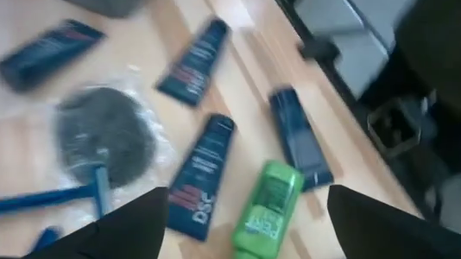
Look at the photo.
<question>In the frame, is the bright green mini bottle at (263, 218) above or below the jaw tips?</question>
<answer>below</answer>
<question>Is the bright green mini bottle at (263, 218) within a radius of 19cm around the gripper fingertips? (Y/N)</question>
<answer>Y</answer>
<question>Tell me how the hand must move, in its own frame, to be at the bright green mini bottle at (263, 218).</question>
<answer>right 1.8cm, down 7.3cm, forward 8.7cm</answer>
